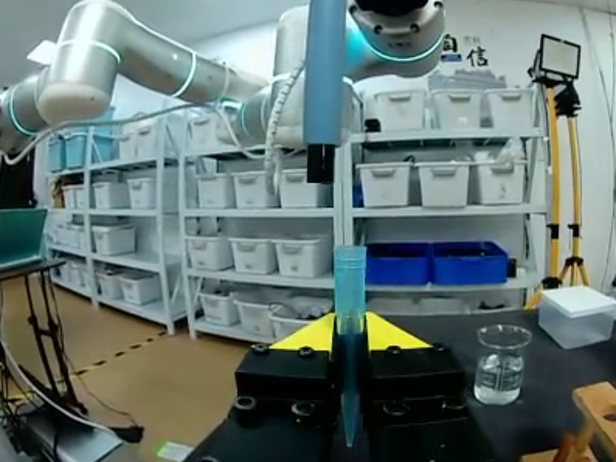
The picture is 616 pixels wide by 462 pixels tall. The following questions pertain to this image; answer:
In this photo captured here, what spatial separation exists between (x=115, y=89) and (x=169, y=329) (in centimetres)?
277.0

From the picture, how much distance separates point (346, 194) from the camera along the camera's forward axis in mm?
1811

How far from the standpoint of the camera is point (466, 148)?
190.3 centimetres

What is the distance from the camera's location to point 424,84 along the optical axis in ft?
6.812

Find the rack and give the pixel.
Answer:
(609, 433)

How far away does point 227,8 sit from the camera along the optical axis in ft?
7.389

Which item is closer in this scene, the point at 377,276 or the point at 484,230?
the point at 377,276

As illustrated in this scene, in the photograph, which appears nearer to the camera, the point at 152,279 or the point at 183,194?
the point at 183,194

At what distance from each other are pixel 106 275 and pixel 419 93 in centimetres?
303.1

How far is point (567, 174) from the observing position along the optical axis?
67.85 inches

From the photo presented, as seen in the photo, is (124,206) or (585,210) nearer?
(585,210)

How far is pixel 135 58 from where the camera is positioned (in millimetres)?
426

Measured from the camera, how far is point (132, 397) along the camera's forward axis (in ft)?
4.672

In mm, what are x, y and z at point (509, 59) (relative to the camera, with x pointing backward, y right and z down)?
(-1828, 1463, -1251)

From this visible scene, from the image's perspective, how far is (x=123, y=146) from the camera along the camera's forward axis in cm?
250.0

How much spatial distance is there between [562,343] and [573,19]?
9.202 feet

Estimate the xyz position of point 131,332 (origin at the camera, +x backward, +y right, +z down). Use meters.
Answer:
(-2.286, -1.446, 0.841)

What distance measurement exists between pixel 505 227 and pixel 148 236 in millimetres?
3151
